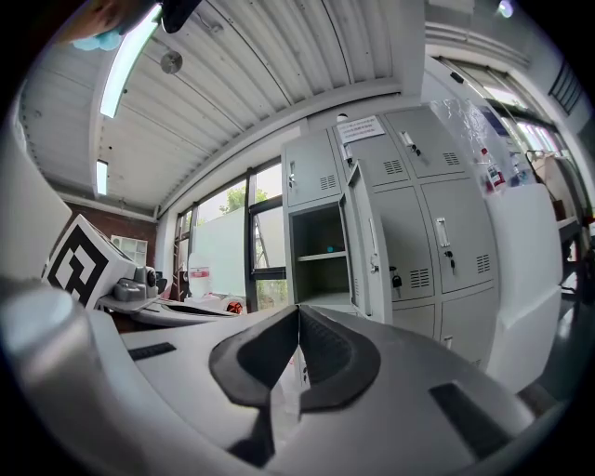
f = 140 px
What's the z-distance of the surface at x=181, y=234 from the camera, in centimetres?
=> approximately 277.8 centimetres
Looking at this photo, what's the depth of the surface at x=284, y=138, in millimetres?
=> approximately 1513 millimetres
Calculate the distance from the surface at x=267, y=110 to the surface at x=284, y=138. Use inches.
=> approximately 17.2 inches
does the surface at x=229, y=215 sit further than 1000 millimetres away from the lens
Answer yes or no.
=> yes
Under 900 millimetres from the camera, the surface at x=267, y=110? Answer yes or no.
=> no
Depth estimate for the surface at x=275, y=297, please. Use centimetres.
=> approximately 159.6 centimetres
